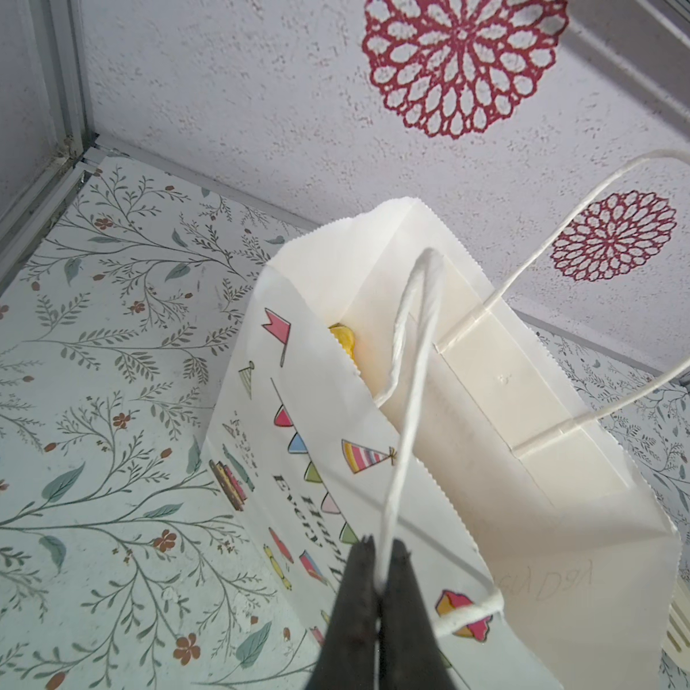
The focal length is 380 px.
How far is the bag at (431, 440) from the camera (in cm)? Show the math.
Actual size ≈ 24.2 cm
Edges: (226, 378), (663, 511)
Size in pixels = √((663 - 226)² + (511 - 378)²) = 457 px
Depth = focal length × actual size / size in pixels = 380 × 24.2 / 457 = 20.1 cm
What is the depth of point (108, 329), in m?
0.377
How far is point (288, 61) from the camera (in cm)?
43.1
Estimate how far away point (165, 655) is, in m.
0.288
